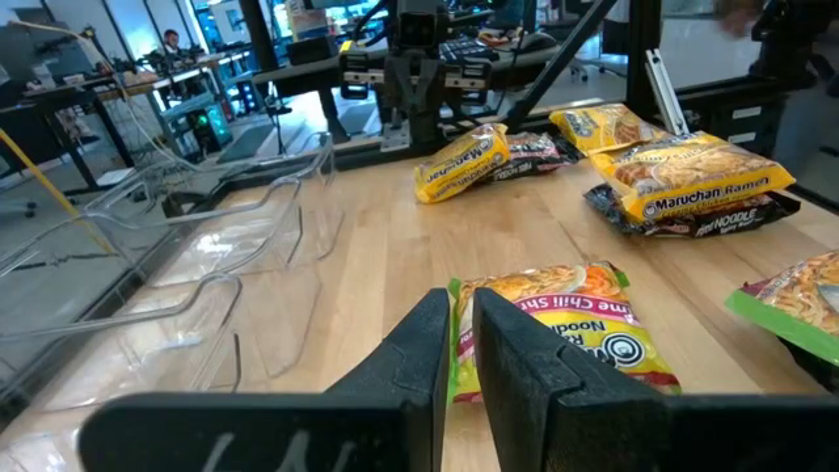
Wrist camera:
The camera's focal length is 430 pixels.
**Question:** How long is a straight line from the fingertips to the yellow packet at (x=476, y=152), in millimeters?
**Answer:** ~449mm

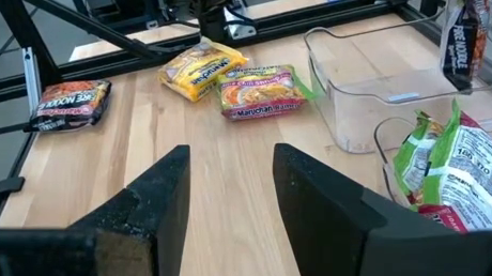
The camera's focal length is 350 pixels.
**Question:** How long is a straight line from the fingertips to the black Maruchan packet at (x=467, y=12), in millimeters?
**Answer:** ~408mm

